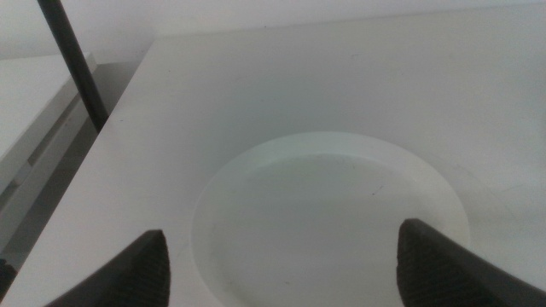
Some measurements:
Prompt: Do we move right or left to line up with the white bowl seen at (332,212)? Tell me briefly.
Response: Should be right.

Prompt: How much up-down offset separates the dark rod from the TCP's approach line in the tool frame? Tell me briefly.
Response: Around 2 centimeters up, I think.

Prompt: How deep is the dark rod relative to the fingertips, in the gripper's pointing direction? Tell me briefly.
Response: The dark rod is 29 centimeters ahead.

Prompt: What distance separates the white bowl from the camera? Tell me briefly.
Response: About 29 centimeters.

